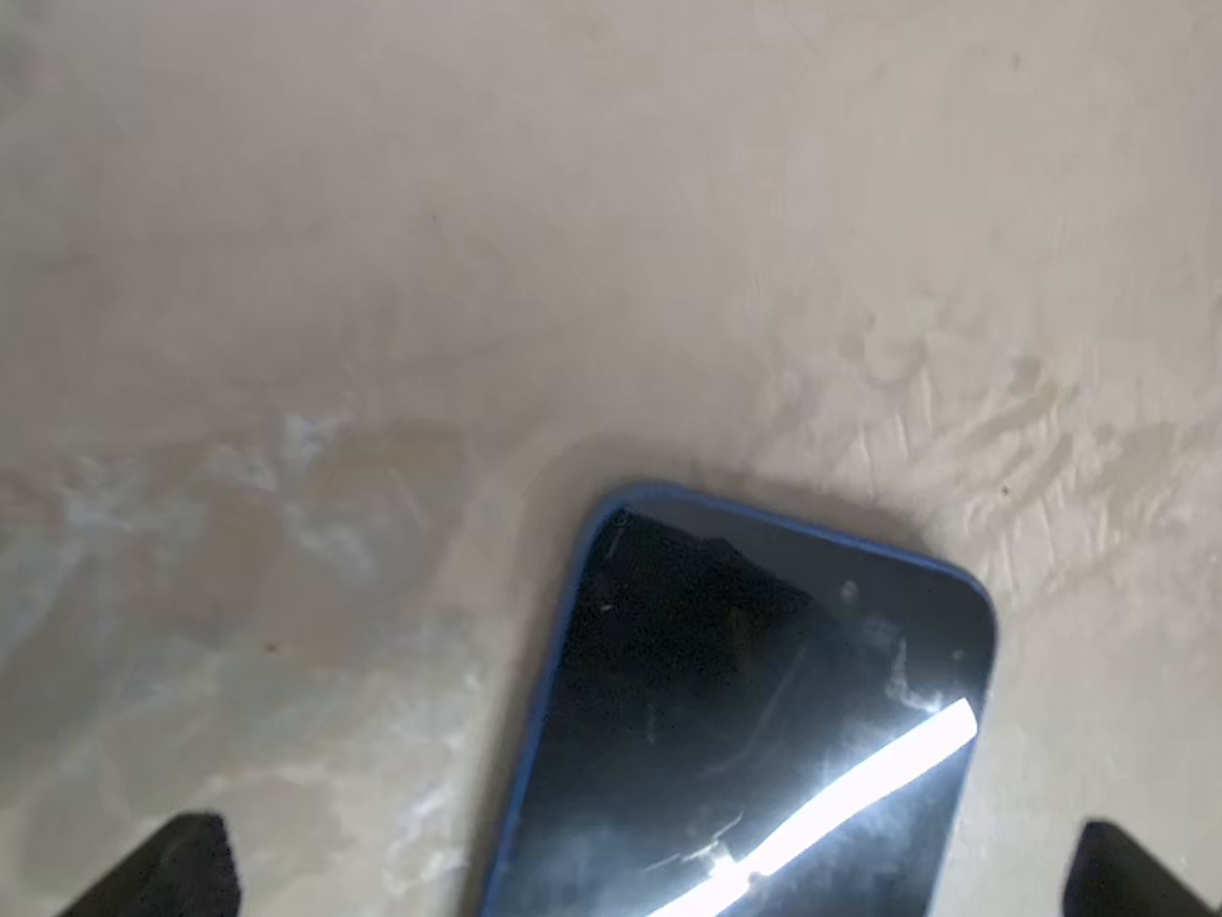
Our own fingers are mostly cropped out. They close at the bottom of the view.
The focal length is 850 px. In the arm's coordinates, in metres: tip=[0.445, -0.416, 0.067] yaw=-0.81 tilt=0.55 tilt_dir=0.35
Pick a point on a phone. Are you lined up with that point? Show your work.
Phone: at (741, 829)
Where the gripper would land: (614, 748)
Offset right in the image ≈ 0.020 m
Offset up in the image ≈ -0.015 m
Image right, in the arm's axes = (cos(yaw), sin(yaw)) = (cos(-0.81), sin(-0.81)) = (0.689, -0.724)
Image up, in the arm's axes = (-sin(yaw), cos(yaw)) = (0.724, 0.689)
Move = offset right × image right + offset up × image up = 0.020 × (0.689, -0.724) + (-0.015) × (0.724, 0.689) = (0.003, -0.025) m
New position = tip + move = (0.445, -0.416) + (0.003, -0.025) = (0.448, -0.441) m
Length of the move = √(0.003² + (-0.025)²) = 0.025 m
Lined up (within 0.02 m)? 0.025 ≥ 0.02, so no
